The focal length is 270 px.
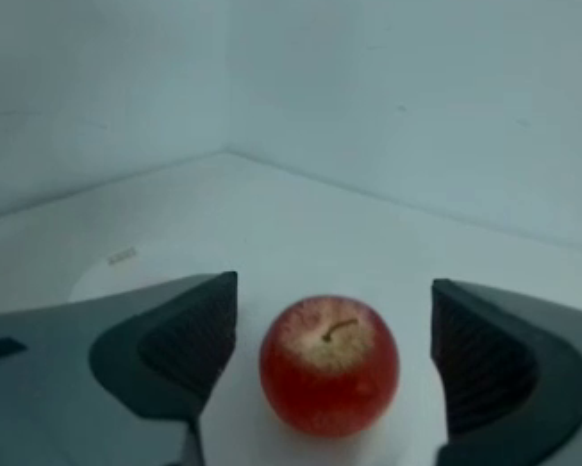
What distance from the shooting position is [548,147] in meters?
0.244

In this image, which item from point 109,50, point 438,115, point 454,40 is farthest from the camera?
point 109,50

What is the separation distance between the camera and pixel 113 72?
386 millimetres

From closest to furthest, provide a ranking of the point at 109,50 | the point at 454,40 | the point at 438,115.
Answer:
the point at 454,40 < the point at 438,115 < the point at 109,50

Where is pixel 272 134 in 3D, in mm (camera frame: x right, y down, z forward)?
(-43, -202, 542)

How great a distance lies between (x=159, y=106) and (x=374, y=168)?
43.6 centimetres

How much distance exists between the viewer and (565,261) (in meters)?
0.271

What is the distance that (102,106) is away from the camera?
0.404 meters

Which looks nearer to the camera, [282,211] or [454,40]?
[454,40]

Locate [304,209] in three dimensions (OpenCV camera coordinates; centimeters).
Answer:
(2.0, -3.5, 42.5)

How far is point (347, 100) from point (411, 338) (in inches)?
14.04

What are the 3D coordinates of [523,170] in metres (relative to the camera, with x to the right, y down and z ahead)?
(0.313, -0.063, 0.280)

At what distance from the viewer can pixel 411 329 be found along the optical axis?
0.241 meters

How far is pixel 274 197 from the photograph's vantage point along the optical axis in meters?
0.459

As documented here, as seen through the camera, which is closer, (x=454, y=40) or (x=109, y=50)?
(x=454, y=40)

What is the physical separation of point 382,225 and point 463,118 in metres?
0.194

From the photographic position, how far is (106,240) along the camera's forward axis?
0.341 meters

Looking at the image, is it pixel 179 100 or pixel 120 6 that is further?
pixel 179 100

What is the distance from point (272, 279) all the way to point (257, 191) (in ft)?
0.715

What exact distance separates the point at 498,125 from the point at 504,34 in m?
0.124

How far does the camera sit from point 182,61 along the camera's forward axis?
467 mm

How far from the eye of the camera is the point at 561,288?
240mm

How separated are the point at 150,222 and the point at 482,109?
493 millimetres
